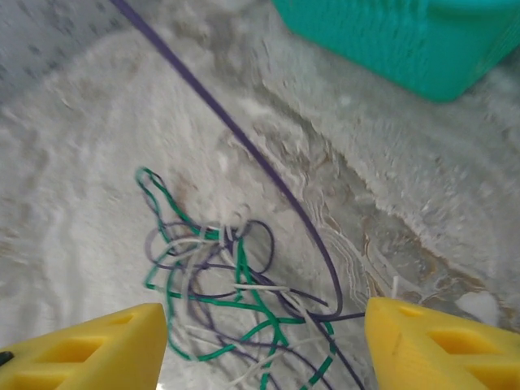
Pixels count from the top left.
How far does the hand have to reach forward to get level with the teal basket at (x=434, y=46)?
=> 13.8 cm.
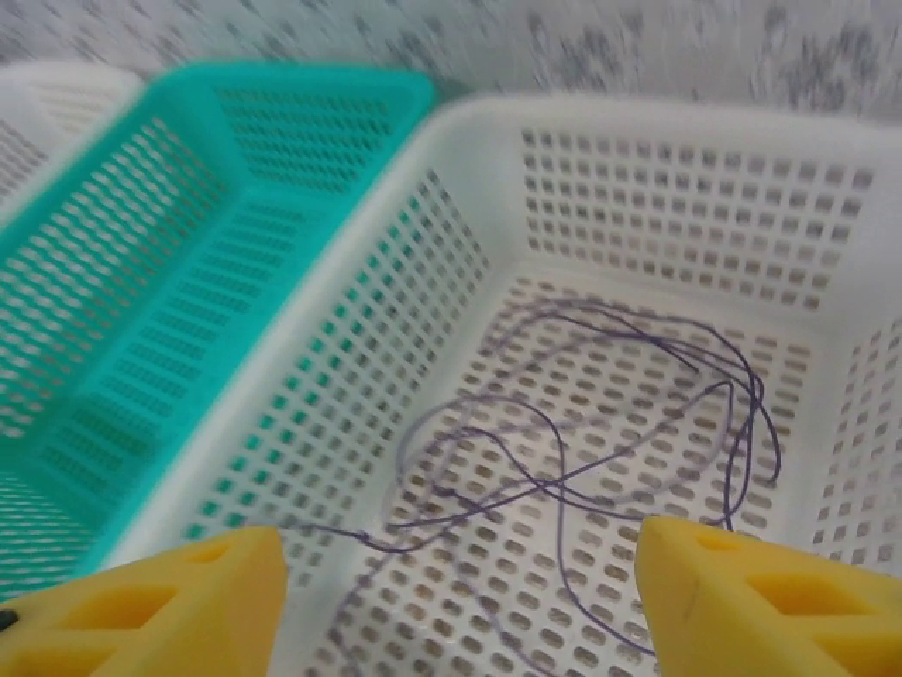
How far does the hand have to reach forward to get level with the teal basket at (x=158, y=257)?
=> 36.2 cm.
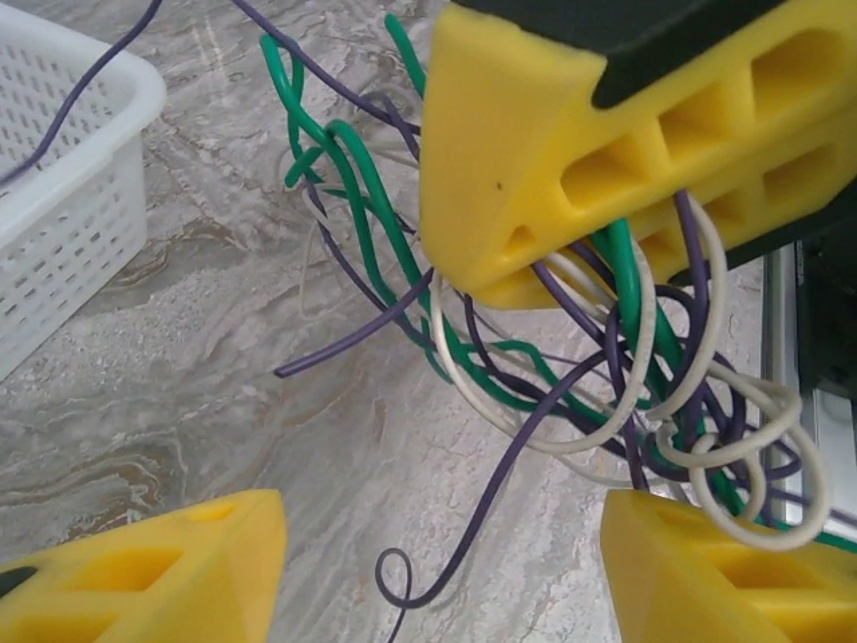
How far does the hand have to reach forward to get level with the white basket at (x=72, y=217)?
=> 16.6 cm.
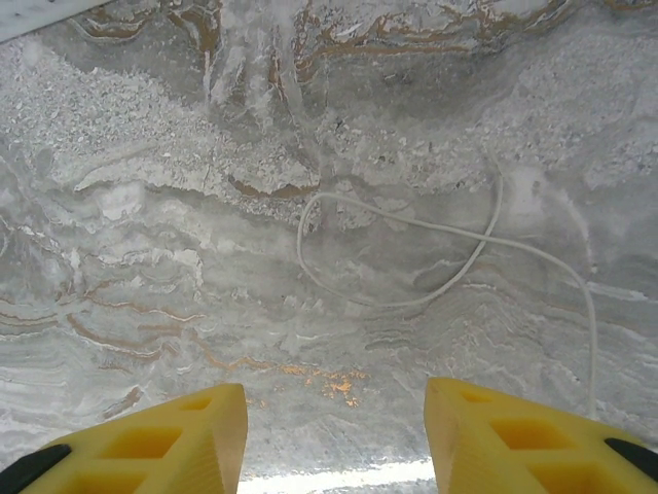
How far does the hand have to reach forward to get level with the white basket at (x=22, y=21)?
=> 13.7 cm.
